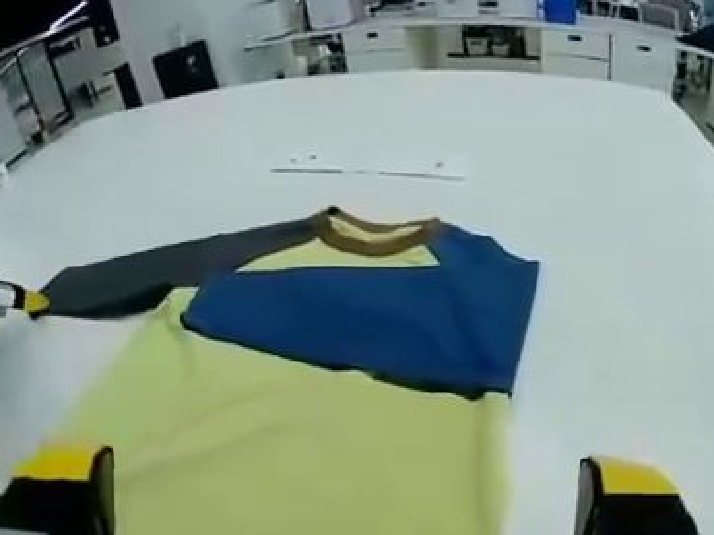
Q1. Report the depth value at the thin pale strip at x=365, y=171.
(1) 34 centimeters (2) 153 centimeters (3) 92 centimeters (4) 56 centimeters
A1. 4

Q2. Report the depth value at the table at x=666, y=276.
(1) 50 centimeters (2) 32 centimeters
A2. 2

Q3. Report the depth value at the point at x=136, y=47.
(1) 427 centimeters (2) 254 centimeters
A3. 2

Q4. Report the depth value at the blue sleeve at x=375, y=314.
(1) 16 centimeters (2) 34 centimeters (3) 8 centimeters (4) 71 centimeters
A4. 2

